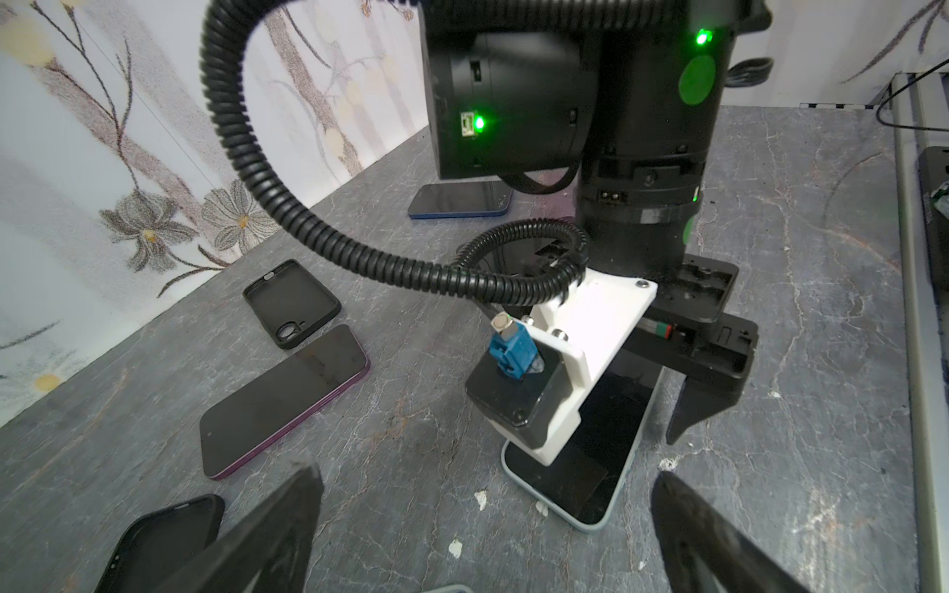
Query: Is the direct distance between the phone case seen at 294,305 and the gripper's fingertips at most 700 millimetres?
Result: yes
Query: Which direction in the image, down or up, should the phone case seen at 294,305 be moved toward the purple-edged phone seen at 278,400?
Result: down
Query: Looking at this photo, which direction (right or left) should the gripper shift to avoid the purple-edged phone?
Result: right
